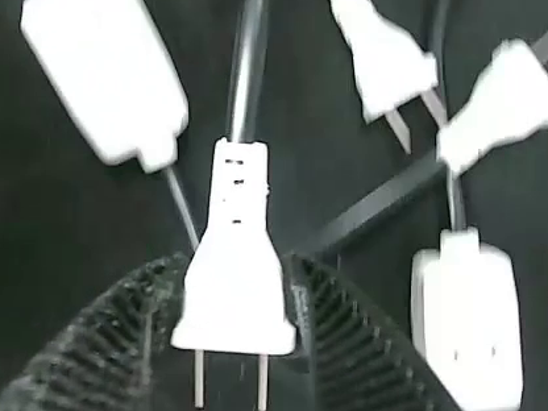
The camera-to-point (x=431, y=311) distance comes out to 7.4 inches.
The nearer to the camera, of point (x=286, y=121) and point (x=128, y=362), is point (x=128, y=362).
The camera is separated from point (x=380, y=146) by 7.7 inches.
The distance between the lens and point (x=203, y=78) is 7.4 inches.
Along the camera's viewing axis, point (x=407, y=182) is 7.8 inches out.
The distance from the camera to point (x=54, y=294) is 7.8 inches.
